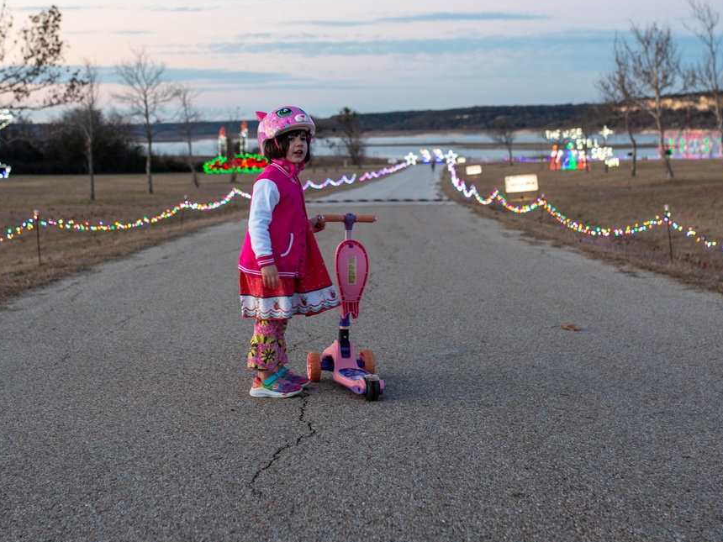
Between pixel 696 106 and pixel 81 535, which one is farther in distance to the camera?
pixel 696 106

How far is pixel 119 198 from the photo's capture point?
38974mm

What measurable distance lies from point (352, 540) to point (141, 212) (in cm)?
2840

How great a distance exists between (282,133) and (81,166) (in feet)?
248

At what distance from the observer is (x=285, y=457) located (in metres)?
4.17

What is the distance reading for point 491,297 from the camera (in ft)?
29.5

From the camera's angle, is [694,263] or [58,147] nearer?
[694,263]

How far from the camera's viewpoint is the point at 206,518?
349cm

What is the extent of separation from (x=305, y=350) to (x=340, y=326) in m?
1.23

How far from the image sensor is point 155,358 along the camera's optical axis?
20.6ft

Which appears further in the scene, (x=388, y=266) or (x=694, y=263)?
(x=694, y=263)

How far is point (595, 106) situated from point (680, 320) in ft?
200

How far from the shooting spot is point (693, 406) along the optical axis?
493cm

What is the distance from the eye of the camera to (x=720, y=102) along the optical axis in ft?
146

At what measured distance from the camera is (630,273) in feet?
35.1

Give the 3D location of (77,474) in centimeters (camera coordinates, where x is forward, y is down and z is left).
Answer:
(397, 96, 133)

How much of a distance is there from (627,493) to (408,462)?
40.2 inches

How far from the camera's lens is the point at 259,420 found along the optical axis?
478cm

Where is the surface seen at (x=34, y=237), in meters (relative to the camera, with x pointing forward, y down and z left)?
(21.83, -0.87, 8.44)

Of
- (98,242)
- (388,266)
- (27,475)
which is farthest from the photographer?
(98,242)

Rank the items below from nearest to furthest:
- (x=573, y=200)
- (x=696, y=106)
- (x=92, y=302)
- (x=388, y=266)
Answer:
1. (x=92, y=302)
2. (x=388, y=266)
3. (x=573, y=200)
4. (x=696, y=106)

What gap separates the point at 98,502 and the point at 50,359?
2.93 metres

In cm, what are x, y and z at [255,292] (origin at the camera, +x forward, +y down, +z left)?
(504, 13, 64)
